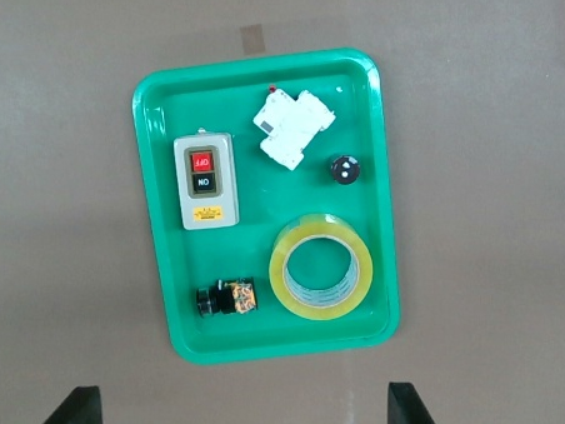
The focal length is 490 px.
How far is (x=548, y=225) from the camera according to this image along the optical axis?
1.856 ft

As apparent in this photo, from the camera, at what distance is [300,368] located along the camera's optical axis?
594 millimetres

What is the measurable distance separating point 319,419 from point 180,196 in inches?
13.05

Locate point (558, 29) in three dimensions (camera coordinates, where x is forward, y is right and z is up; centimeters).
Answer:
(52.8, 30.2, 20.0)

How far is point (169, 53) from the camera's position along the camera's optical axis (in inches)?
20.84

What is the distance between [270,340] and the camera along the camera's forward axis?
22.41 inches

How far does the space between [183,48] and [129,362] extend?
37.7 cm

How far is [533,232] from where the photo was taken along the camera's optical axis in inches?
22.31

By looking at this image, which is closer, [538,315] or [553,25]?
[553,25]

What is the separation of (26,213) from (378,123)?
0.413 meters

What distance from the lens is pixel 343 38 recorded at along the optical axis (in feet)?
1.734

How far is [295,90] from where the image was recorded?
53.4cm

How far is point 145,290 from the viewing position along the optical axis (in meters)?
0.576

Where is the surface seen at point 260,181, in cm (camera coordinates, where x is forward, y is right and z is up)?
(55.3, -2.5, 3.4)

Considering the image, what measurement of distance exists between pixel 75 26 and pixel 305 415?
20.87 inches

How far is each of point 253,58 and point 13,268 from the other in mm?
375

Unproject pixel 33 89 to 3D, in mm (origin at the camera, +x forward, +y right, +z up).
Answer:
(535, -279, 137)

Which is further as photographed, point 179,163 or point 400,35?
point 400,35

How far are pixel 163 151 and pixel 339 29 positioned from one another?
235 mm

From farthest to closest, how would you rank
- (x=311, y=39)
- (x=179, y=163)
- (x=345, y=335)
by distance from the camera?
(x=345, y=335) > (x=311, y=39) > (x=179, y=163)

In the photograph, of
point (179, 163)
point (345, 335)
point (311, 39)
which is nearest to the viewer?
point (179, 163)

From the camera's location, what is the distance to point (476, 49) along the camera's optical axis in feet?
1.744

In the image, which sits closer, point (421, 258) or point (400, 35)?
point (400, 35)
